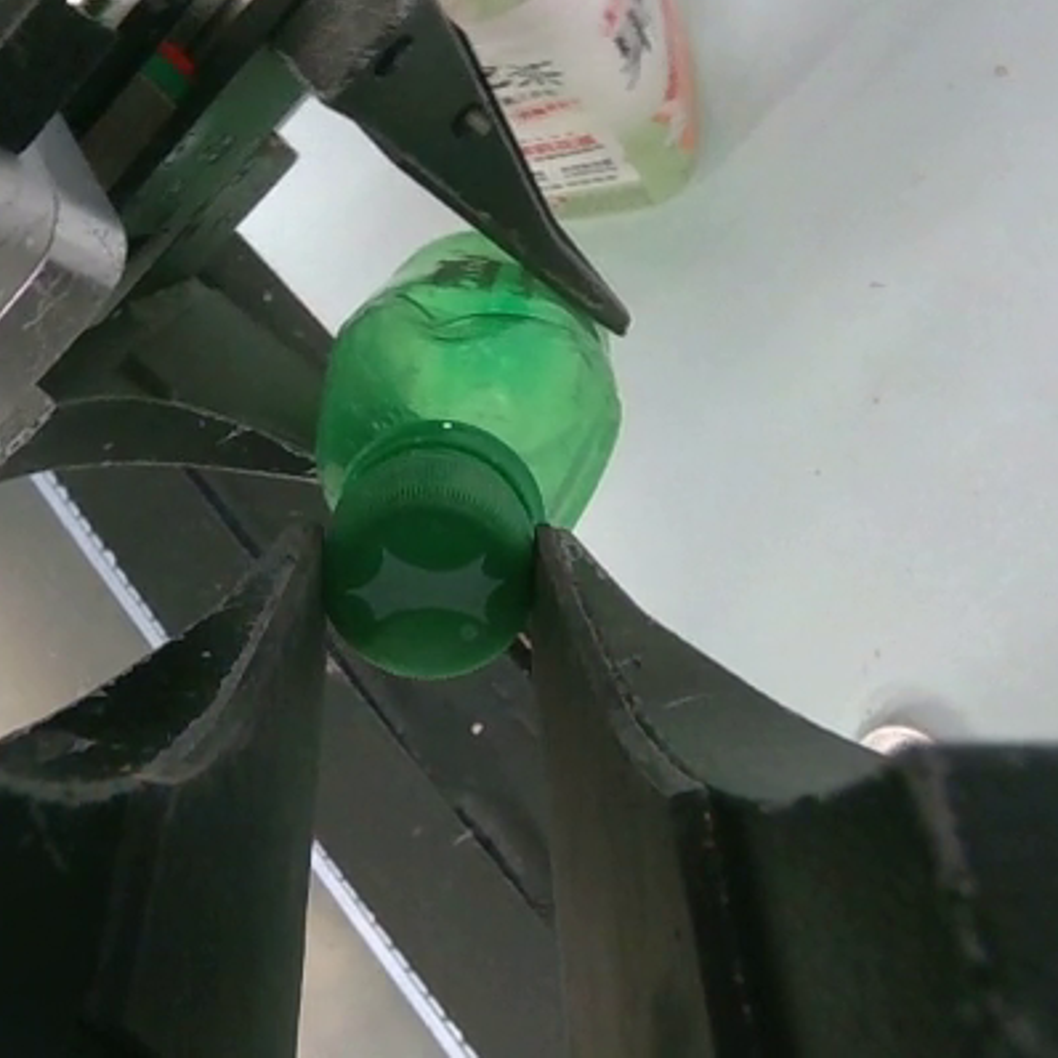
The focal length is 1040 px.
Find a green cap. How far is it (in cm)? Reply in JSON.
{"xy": [431, 540], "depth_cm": 13.8}
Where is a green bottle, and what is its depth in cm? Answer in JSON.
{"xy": [514, 365], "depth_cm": 19.0}
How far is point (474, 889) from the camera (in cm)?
40.9
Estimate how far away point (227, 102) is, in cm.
14.9
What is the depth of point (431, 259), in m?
0.215
